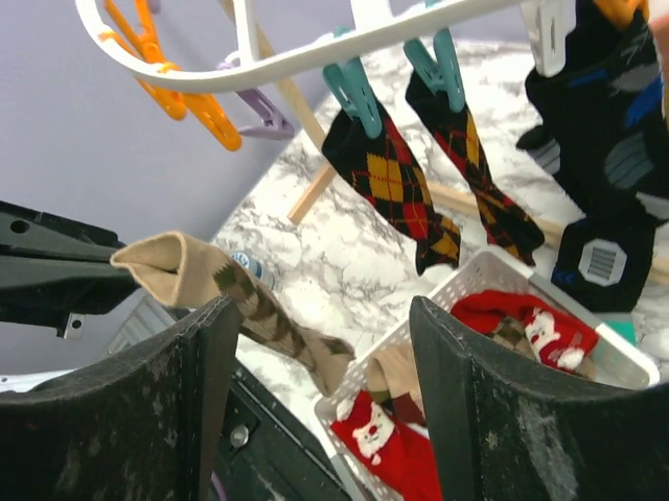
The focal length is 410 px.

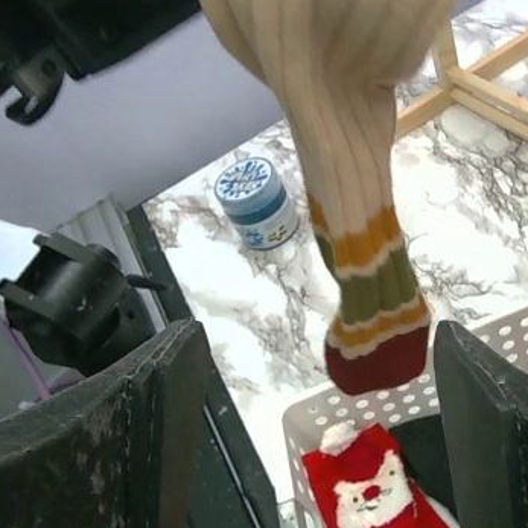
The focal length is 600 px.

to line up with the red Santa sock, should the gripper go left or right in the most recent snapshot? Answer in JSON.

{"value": "right"}

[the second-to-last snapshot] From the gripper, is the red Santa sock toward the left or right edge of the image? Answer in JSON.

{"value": "right"}

